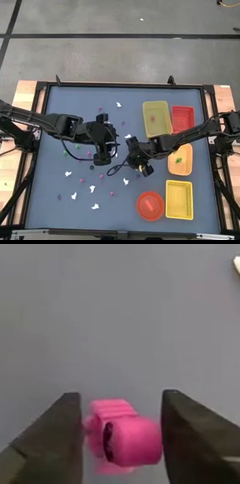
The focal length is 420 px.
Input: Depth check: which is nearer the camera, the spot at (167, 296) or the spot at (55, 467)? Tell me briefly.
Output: The spot at (55, 467) is nearer.
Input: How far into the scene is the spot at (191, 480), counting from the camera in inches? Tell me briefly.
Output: Somewhere near 3.4 inches.
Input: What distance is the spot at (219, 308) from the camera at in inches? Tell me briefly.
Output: Somewhere near 5.6 inches.
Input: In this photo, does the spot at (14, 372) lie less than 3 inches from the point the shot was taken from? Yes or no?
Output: No.
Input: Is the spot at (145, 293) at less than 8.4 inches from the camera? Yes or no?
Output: Yes.
